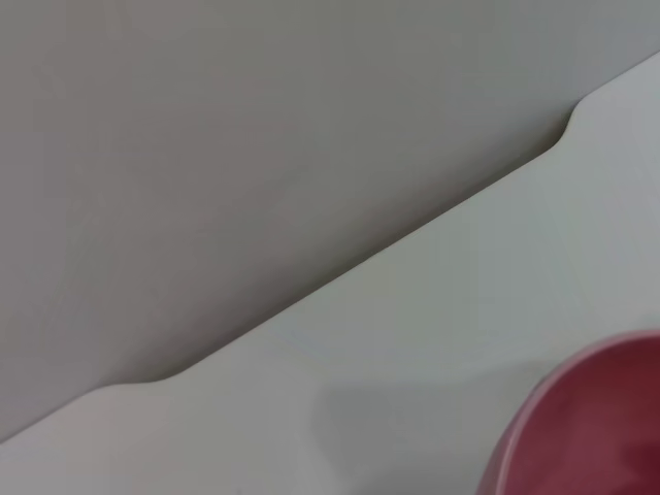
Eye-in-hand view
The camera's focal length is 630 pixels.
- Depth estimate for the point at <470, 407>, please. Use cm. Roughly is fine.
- 35 centimeters or so.
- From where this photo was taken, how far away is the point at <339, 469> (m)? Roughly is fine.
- Estimated at 0.34 meters.
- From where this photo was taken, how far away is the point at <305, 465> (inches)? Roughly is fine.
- It's about 14 inches away.
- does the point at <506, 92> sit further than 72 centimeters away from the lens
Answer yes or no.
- No.
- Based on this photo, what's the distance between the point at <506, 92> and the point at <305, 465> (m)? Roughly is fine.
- It's about 0.27 meters.
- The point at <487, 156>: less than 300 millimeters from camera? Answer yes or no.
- No.
